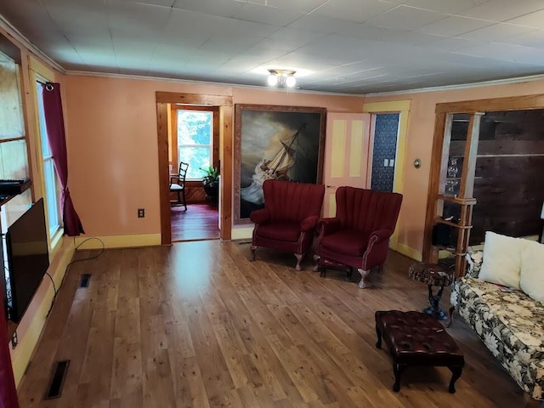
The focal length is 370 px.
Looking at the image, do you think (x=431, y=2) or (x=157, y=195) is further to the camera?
(x=157, y=195)

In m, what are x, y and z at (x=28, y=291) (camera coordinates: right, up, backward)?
(-1.49, -0.54, -2.28)

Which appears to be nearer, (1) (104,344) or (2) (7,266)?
(2) (7,266)

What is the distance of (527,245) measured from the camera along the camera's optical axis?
118 inches

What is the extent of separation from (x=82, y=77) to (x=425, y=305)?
183 inches

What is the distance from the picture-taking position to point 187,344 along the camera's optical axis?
2.87 metres

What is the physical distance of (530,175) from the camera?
551cm

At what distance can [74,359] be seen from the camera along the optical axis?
2.64m

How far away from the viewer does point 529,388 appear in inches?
86.2

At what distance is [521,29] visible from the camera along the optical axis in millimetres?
2043

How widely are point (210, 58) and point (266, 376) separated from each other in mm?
2615

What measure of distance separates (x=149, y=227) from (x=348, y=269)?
2.75m

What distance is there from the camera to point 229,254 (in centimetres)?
498

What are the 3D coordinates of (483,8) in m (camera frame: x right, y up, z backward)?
(1.00, 0.92, -1.76)

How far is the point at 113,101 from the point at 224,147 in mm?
1540

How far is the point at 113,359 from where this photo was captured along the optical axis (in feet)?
8.74

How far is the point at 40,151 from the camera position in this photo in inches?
128

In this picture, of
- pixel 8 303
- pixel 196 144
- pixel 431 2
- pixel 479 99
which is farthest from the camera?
pixel 196 144

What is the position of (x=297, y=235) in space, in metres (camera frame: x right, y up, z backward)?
(0.31, -0.39, -4.53)

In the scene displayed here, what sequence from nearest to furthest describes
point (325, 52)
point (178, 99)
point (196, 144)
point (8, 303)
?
point (8, 303)
point (325, 52)
point (178, 99)
point (196, 144)

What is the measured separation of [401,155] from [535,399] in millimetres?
3534

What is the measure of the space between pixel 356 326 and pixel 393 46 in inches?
88.6

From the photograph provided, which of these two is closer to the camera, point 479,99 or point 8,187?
point 8,187
